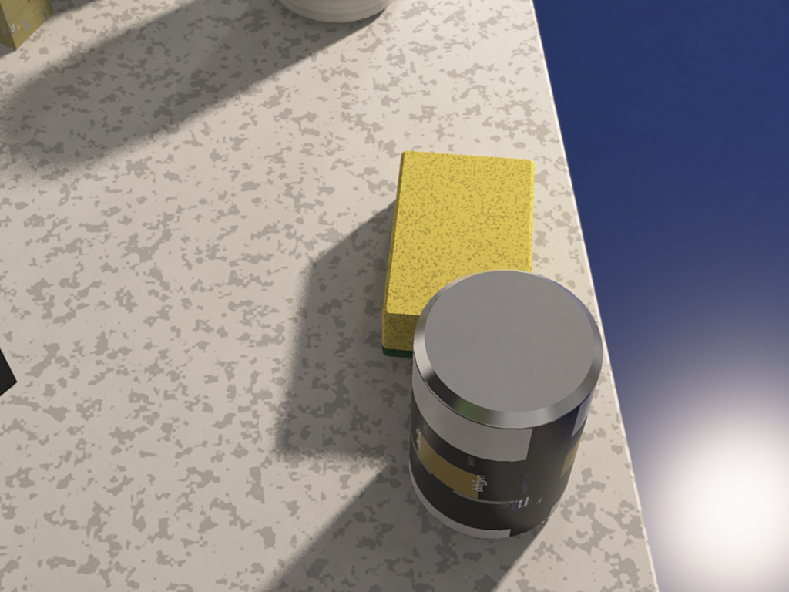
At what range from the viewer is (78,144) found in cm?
64.2

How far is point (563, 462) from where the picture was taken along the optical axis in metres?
0.460

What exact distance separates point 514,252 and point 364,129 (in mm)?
145

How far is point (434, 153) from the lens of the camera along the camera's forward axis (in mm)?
591

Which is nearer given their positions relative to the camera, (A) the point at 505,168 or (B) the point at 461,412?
(B) the point at 461,412

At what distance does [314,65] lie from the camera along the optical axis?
26.84 inches

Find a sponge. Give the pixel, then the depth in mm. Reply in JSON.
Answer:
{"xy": [452, 231], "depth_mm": 560}

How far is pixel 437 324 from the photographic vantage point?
43.8 cm

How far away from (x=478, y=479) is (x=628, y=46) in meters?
1.692

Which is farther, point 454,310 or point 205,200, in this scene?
point 205,200

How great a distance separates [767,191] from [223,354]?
4.752 feet

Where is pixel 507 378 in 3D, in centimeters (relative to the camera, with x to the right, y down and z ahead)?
(4.3, 3.1, 42.4)

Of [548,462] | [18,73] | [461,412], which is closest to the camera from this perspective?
[461,412]

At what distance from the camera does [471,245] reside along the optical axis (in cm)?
55.5

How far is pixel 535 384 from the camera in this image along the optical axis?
16.63 inches

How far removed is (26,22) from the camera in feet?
2.252

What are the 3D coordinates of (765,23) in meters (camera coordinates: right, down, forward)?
(0.681, -0.500, 2.055)

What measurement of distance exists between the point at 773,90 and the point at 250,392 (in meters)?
1.636
